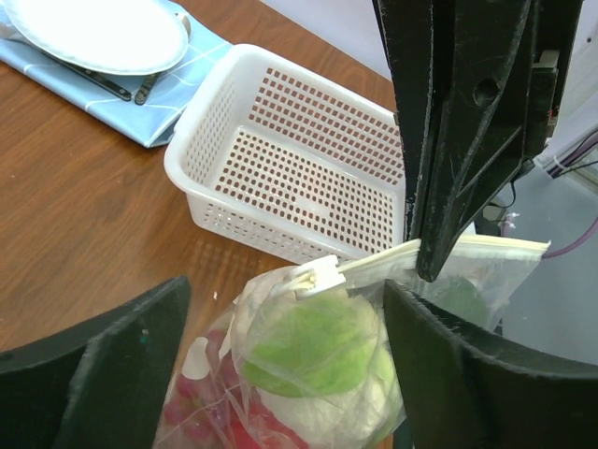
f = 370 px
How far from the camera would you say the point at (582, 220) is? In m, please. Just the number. 0.803
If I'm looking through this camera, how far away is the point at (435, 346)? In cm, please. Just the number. 8.9
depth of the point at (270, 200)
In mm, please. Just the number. 475
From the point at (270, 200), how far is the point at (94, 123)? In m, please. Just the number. 0.230
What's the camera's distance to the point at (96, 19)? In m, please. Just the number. 0.483
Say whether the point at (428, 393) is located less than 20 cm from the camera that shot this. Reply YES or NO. YES.
